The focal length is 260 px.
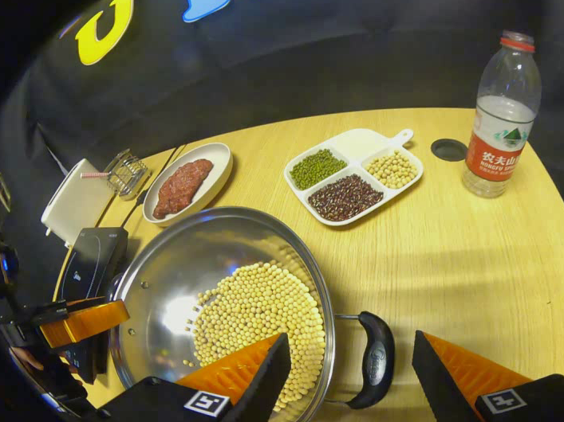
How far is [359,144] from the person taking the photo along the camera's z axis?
363mm

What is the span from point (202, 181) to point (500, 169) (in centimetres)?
47.8

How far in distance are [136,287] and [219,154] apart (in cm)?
33.5

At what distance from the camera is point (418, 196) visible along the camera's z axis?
277 mm

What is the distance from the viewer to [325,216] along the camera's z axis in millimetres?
288

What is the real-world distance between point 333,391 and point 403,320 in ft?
0.323

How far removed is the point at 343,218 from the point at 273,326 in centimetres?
15.4

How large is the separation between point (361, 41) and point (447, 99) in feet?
0.695

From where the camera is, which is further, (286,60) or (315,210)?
(286,60)

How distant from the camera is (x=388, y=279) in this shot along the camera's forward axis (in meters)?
0.222

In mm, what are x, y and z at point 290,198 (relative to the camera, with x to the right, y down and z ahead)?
(12, -20, 360)

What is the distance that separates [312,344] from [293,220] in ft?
0.572

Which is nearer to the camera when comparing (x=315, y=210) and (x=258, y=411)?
(x=258, y=411)

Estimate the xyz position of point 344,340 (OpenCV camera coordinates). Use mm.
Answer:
(50, 133, 200)

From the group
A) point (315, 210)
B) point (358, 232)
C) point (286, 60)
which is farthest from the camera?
point (286, 60)

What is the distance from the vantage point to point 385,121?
42.2 cm

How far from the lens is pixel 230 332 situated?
0.829 ft

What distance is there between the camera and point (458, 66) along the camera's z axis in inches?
12.51

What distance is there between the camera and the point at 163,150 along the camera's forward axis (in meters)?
0.747

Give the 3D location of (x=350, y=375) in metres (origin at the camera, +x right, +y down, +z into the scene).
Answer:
(0.049, 0.161, 0.174)

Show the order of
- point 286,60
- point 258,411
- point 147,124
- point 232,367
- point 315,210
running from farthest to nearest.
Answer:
point 147,124, point 286,60, point 315,210, point 232,367, point 258,411

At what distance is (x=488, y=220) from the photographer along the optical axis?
0.704 ft

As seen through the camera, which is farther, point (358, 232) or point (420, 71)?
point (420, 71)
